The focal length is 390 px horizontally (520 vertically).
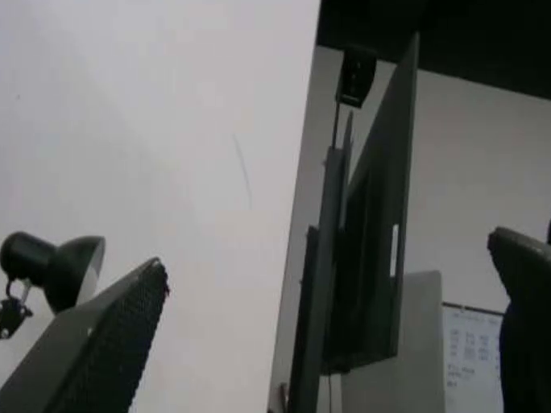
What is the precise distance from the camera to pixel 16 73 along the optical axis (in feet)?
2.547

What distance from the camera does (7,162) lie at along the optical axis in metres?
0.750

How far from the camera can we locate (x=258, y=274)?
728 mm

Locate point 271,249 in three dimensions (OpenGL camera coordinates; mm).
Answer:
(-7, -61, -734)

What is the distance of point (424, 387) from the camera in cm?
126.9

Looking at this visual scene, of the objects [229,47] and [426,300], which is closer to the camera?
[229,47]

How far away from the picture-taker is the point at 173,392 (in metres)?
0.728

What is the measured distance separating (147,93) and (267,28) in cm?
25.9

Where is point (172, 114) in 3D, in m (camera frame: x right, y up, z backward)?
(-0.199, 0.134, -0.774)

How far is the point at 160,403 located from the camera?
0.725 m

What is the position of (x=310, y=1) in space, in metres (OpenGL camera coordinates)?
(0.075, 0.324, -0.828)

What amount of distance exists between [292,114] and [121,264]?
0.390 m

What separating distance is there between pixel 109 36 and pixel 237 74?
0.260m

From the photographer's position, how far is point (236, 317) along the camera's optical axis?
0.735 meters

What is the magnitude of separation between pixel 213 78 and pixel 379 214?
1.265 ft

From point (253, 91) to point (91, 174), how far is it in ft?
1.088

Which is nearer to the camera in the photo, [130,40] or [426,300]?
[130,40]

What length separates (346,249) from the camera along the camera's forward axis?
0.883m

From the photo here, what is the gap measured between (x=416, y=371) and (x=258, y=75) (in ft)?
3.131

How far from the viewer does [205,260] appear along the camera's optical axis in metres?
0.745
